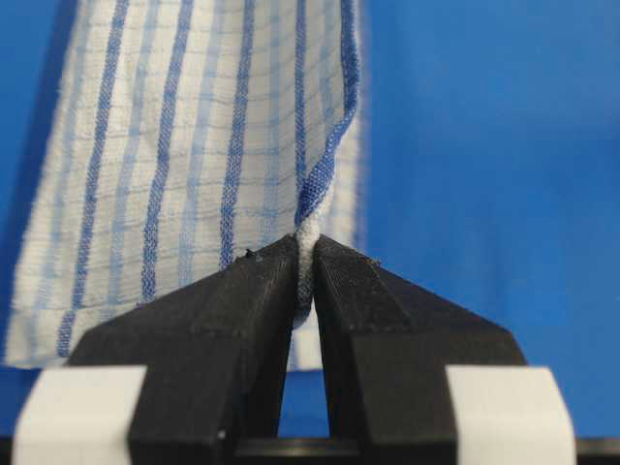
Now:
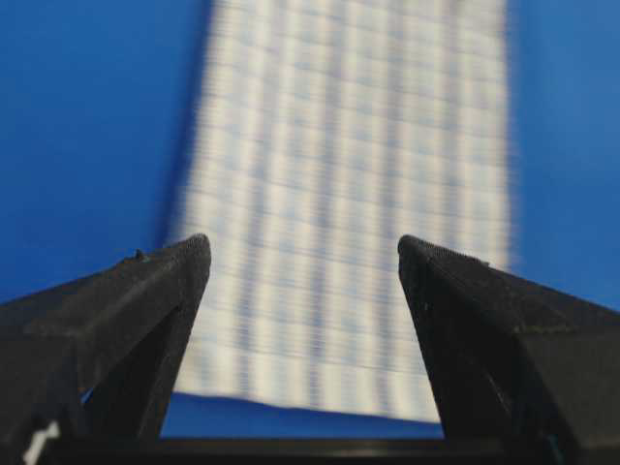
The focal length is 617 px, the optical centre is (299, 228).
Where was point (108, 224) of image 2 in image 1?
out of view
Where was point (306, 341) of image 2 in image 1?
hidden
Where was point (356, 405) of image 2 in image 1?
hidden
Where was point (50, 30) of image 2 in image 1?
out of view
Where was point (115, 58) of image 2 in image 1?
out of view
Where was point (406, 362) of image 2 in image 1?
hidden
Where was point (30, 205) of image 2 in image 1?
out of view
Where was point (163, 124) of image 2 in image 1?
[28, 124]
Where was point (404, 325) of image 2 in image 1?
hidden
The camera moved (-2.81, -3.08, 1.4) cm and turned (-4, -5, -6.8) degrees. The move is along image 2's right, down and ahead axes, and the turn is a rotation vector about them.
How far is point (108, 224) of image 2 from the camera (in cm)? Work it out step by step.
In image 1: out of view, so can't triangulate
Depth ≈ 22.7 cm
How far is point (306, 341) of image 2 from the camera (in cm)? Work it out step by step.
In image 1: hidden, so can't triangulate
Depth ≈ 23.4 cm
